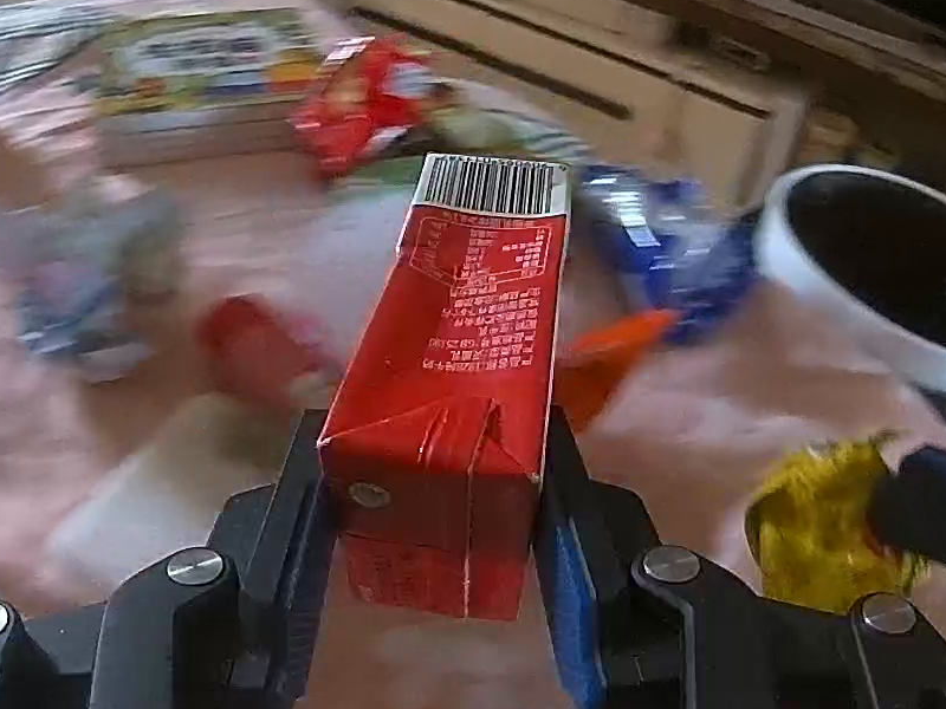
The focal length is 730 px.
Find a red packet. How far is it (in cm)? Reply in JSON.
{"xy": [432, 438], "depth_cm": 9.3}
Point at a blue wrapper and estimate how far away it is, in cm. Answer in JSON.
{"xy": [681, 258], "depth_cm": 31.6}
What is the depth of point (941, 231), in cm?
42.6
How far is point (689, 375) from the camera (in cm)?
30.9
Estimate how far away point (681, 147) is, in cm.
124.2
